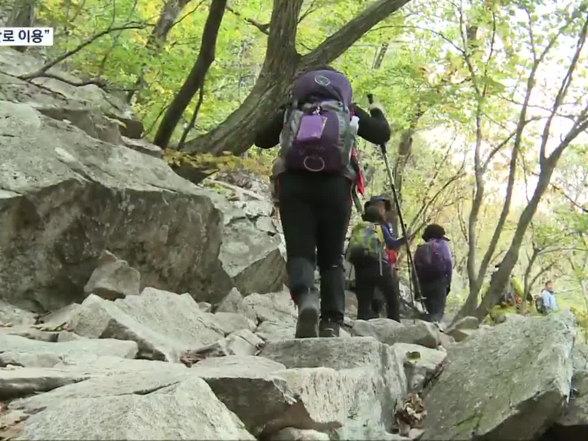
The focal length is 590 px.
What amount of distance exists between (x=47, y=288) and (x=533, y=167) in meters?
12.9

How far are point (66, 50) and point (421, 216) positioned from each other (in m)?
12.2

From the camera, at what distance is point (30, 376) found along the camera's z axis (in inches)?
111

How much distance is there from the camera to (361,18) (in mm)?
8547

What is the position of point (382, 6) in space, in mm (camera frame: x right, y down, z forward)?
(1269, -3067, 8505)

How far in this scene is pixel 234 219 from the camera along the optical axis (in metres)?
9.83

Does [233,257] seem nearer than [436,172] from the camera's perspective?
Yes

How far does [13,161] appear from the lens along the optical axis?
488 centimetres

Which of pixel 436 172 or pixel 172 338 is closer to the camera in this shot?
pixel 172 338

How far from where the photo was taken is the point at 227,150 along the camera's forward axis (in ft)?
27.2

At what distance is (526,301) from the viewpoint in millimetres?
12125

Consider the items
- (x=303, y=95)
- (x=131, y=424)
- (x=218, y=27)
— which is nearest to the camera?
(x=131, y=424)

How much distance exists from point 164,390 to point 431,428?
1.82m

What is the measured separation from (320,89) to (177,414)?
292cm

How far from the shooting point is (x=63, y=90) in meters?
7.36

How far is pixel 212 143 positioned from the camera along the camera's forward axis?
8.26 metres

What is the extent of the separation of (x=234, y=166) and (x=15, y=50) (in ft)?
10.5

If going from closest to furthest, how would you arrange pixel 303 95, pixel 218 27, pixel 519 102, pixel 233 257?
pixel 303 95 → pixel 218 27 → pixel 233 257 → pixel 519 102

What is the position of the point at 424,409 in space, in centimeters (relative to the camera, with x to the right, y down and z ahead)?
(85, 123, 386)

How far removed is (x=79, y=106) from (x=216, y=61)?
5.65 meters

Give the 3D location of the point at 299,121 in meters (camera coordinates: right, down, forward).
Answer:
(0.04, -0.74, 4.41)

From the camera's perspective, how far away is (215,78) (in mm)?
10058

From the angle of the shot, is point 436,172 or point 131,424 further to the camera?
point 436,172
